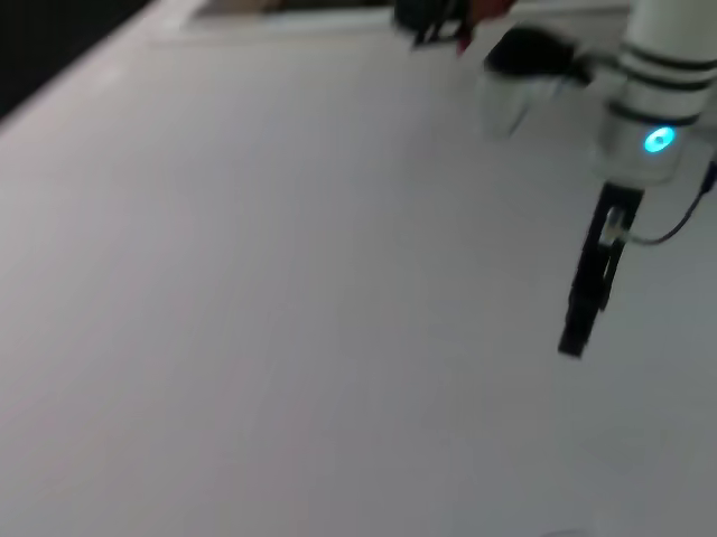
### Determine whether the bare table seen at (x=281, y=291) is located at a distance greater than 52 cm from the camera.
Yes.

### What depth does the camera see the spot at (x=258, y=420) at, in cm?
56.4

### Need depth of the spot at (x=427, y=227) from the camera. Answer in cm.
69.0

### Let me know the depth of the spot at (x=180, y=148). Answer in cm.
86.7

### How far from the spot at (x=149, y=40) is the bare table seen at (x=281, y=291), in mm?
629

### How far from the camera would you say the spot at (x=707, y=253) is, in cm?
60.8

